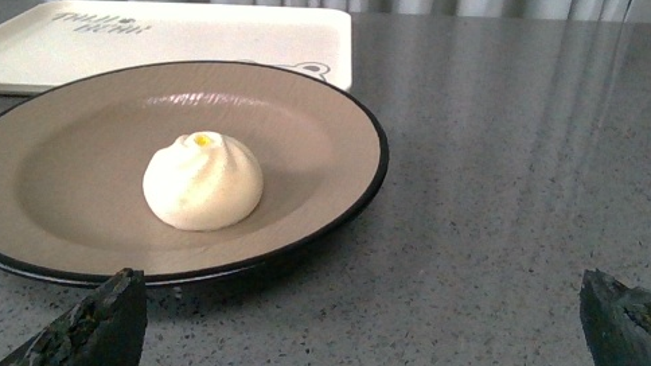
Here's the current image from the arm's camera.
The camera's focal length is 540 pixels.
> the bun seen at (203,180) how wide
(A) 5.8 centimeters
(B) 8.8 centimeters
(A)
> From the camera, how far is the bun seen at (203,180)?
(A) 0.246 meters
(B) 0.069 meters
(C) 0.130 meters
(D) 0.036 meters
(A)
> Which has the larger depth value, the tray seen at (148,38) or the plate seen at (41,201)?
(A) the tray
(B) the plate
(A)
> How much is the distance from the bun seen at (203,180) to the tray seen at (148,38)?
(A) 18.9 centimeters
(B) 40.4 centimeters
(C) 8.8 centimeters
(B)
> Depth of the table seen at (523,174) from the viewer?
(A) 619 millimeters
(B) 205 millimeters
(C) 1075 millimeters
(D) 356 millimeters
(D)
